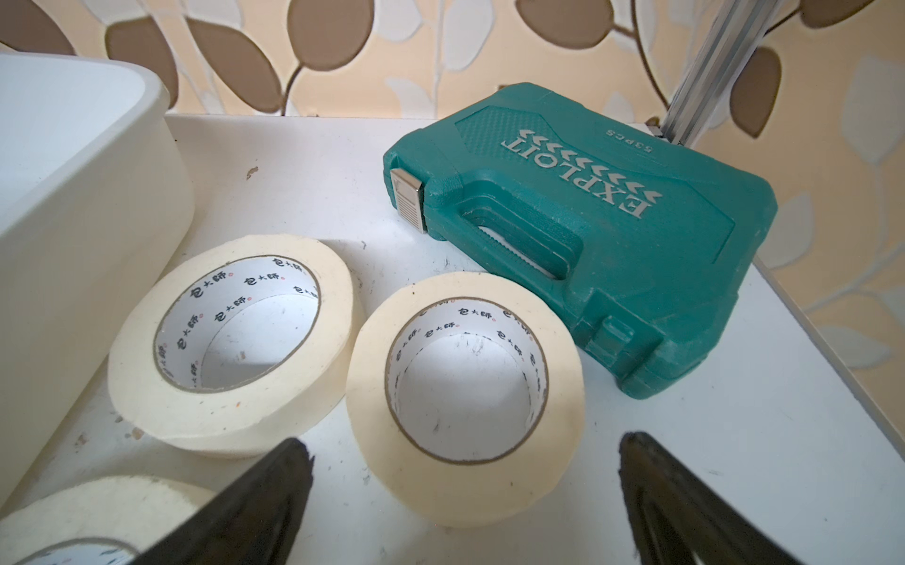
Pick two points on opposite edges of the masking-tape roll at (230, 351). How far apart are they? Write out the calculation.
Actual size ≈ 11.7 cm
Opposite edges: (206, 453), (262, 235)
Size in the image = √((262 - 206)² + (453 - 235)²) = 225 px
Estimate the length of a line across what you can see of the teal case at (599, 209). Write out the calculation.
Actual size ≈ 23.4 cm
Opposite edges: (471, 106), (729, 314)
Size in the image = √((729 - 471)² + (314 - 106)²) = 331 px
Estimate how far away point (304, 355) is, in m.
0.16
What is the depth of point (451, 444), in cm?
16.9
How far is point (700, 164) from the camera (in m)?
0.24
